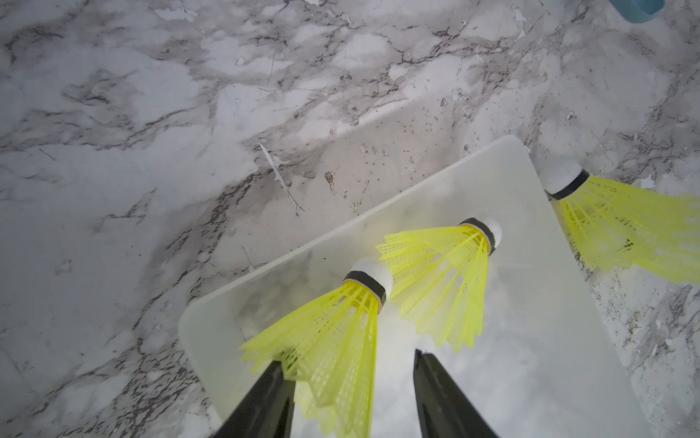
Who's farther from the camera here, the spot at column 94, row 344 or the spot at column 271, row 388?
spot at column 94, row 344

What is the Euclidean distance between the spot at column 103, row 260 and the spot at column 271, row 388? Report lengths in m. No need to be exact.
0.12

Which is the far one, the spot at column 103, row 260 or the spot at column 268, row 89?
spot at column 268, row 89

What's the 3D distance the spot at column 287, row 134 to the spot at column 94, row 344? Report lengths in m. No need to be exact.
0.14

Please tell me the depth of the spot at column 287, row 134 as seen from the camera. Report lengths in m. No need to be exact.
0.15

Looking at this photo, what's the depth of the spot at column 230, row 206? Report lengths in m. No need to be exact.
0.14

So how far away from us is the spot at column 288, row 160 in this picture? Report lengths in m. No need to be exact.
0.15

